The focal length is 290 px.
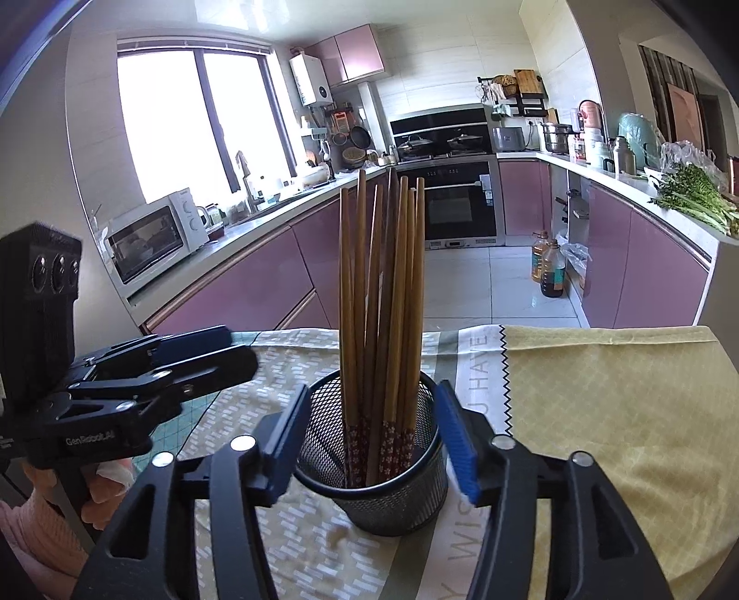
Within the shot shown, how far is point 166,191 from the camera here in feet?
3.64

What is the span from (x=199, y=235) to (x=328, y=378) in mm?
1009

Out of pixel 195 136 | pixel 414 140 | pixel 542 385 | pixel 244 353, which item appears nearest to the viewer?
pixel 244 353

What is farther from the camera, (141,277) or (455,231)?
(455,231)

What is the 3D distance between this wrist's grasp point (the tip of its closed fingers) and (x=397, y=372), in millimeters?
28

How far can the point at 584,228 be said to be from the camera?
115.5cm

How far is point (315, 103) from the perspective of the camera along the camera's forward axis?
6.184ft

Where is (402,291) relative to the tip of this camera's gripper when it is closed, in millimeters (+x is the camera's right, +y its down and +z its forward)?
(16, -52, 23)

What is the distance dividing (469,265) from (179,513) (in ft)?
7.14

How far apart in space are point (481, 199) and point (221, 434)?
2280 millimetres

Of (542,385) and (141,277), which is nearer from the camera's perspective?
(542,385)

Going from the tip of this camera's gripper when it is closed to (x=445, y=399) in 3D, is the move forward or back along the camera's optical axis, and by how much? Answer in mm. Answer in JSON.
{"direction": "back", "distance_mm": 24}

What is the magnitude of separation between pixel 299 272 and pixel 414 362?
109.9cm

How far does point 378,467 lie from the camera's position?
0.507 feet

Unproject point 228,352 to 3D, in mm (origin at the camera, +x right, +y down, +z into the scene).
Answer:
(-68, 16, 122)

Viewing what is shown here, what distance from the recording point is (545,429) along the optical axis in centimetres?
18.9

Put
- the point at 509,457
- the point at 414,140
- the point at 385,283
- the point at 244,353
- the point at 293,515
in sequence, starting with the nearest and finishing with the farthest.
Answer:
the point at 509,457 < the point at 244,353 < the point at 385,283 < the point at 293,515 < the point at 414,140

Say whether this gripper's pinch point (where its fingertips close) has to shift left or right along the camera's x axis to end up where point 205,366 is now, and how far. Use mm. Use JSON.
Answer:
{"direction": "left", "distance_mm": 78}

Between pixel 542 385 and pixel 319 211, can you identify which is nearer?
pixel 542 385

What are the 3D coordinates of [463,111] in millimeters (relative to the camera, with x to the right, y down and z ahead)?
(808, -1820, 1899)

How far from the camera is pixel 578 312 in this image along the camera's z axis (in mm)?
1237

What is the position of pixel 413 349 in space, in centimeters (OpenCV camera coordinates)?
(2.2, 1.6, 15.1)

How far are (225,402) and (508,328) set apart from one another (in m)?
0.35

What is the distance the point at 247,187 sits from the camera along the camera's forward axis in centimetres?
141.7

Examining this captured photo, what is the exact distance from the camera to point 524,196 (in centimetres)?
183.1

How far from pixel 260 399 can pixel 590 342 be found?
373 mm

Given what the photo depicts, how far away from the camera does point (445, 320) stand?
5.116 feet
